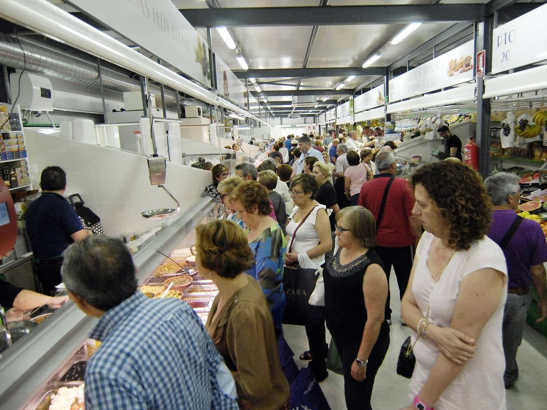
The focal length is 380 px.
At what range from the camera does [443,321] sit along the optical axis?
1480mm

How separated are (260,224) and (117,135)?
19.9 feet

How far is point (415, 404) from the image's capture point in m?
1.51

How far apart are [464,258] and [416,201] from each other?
1.04ft

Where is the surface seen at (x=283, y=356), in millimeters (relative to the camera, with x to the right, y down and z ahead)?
(64, 980, 2454)

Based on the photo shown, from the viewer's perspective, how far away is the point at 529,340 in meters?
3.73

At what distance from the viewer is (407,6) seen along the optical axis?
625 cm

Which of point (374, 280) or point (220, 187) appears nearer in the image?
point (374, 280)

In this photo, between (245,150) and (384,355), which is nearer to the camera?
(384,355)

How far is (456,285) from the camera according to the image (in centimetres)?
142

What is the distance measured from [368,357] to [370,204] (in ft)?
6.32

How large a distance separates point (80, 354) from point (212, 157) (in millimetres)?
7020

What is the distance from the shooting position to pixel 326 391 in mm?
3156

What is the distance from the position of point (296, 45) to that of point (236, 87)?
1.92 meters

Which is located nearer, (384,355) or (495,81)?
(384,355)

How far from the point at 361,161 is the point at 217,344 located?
5849mm

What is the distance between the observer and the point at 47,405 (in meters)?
1.76

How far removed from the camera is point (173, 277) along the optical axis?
125 inches

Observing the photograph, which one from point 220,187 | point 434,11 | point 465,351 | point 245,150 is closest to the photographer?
point 465,351

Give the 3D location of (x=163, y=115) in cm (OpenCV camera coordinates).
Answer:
(-153, -126, 537)

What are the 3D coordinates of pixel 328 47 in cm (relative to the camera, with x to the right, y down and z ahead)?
(141, -402, 966)

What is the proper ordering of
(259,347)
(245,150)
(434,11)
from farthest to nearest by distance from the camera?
(245,150) > (434,11) > (259,347)

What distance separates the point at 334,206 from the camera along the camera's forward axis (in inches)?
181
